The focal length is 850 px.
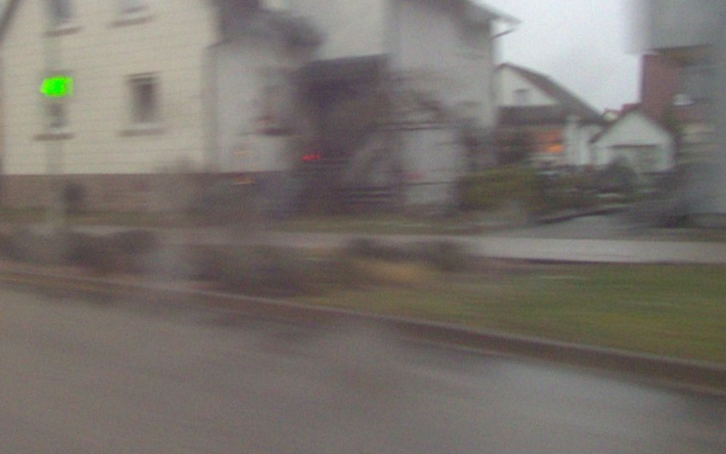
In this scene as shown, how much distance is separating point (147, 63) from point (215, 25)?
224 cm

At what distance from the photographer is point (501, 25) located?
3341 centimetres

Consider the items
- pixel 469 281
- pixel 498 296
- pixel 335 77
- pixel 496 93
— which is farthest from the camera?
pixel 496 93

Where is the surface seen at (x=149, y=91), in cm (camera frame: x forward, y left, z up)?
(2116, 546, 336)

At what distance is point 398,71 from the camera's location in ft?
75.9

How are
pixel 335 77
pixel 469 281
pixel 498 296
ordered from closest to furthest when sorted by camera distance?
pixel 498 296 < pixel 469 281 < pixel 335 77

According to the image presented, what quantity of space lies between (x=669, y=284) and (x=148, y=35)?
49.4 feet

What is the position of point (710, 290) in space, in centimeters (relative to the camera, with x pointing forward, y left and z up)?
(937, -344, -60)

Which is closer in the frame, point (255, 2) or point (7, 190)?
point (255, 2)

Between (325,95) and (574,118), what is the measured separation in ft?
124

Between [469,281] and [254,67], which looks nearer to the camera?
[469,281]

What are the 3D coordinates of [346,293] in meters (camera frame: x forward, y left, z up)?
(9.69, 0.21, -0.72)

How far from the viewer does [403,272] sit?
10.3m

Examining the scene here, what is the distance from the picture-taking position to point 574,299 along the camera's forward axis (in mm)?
9287

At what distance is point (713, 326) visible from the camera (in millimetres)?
7911

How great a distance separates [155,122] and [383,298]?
44.2 ft

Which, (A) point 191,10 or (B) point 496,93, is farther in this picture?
(B) point 496,93

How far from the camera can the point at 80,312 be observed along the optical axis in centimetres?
1148

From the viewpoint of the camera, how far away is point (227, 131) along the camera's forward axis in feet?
67.1

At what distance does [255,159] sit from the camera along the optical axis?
21.6m

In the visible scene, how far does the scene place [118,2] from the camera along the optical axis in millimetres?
21339

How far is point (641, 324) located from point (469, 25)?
25.1 meters

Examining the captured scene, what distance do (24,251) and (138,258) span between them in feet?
13.7
